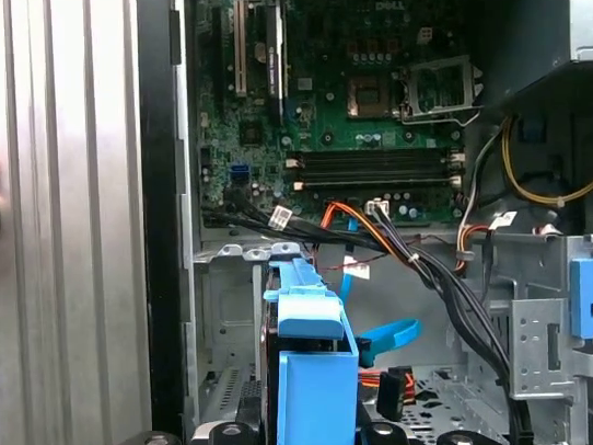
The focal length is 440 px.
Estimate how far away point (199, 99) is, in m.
0.41
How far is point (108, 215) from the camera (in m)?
0.43
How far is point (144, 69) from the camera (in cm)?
24.8
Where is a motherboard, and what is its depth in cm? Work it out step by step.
Pixel: (336, 78)
Edges: (197, 95), (475, 95)
Apparent size = 475 − 197 = 278 px
True size ≈ 24.8 cm
Distance from the camera = focal length × true size ÷ apparent size = 440 × 24.8 ÷ 278 = 39.3 cm
